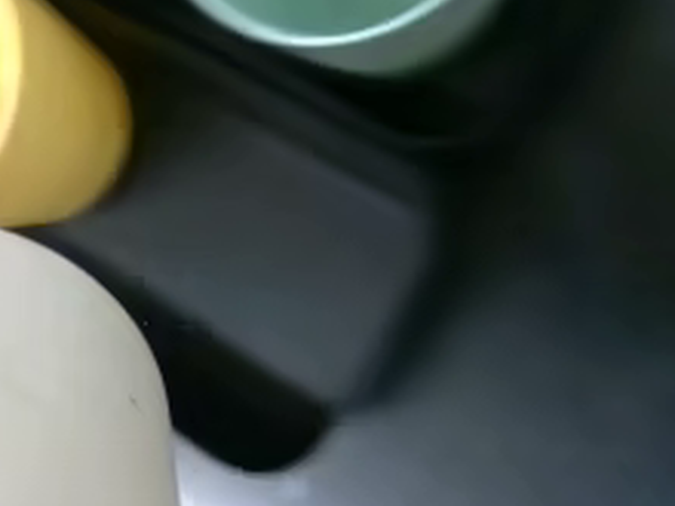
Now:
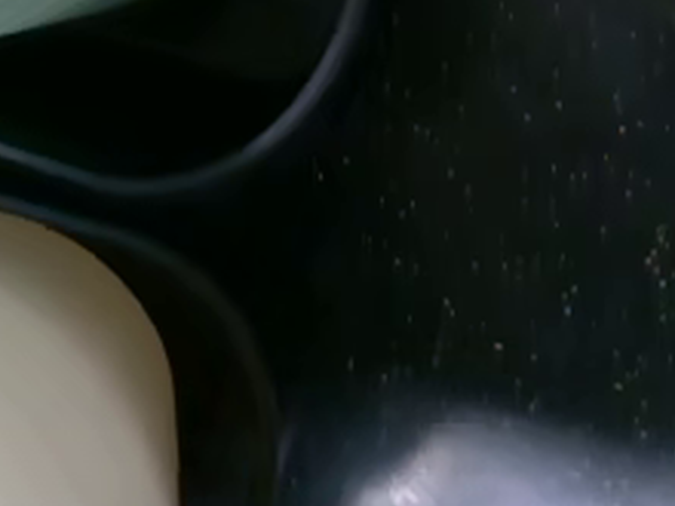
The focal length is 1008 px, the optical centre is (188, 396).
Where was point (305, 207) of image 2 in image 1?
[439, 182]
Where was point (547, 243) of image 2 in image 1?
[552, 226]
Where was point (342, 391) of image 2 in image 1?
[430, 281]
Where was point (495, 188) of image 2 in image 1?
[534, 194]
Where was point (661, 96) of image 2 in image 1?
[619, 169]
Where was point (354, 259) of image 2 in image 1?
[456, 213]
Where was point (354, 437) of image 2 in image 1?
[429, 307]
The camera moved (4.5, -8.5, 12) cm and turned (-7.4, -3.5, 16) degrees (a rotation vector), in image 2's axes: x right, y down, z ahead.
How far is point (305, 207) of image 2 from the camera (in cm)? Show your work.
Match in image 1: (439, 182)
Lens distortion: small
Corrected for the turn = (439, 182) rotated by (7.4, 3.5, -16) degrees = (425, -36)
Shift in y = -36 − 207 = -243 px
Pixels from centre = -36 − 396 = -432 px
Depth = (focal length × move down − pixels from centre × move ahead) / shift = (1008 × (-8.5) − (-432) × 12) / (-243) = (-8568 − (-5184)) / (-243) = -3384 / (-243) = 13.9 cm
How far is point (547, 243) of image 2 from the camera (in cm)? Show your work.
Match in image 1: (552, 226)
Lens distortion: small
Corrected for the turn = (552, 226) rotated by (7.4, 3.5, -16) degrees = (554, -26)
Shift in y = -26 − 243 = -269 px
Pixels from centre = -26 − 396 = -422 px
Depth = (focal length × move down − pixels from centre × move ahead) / shift = (1008 × (-8.5) − (-422) × 12) / (-269) = (-8568 − (-5064)) / (-269) = -3504 / (-269) = 13.0 cm
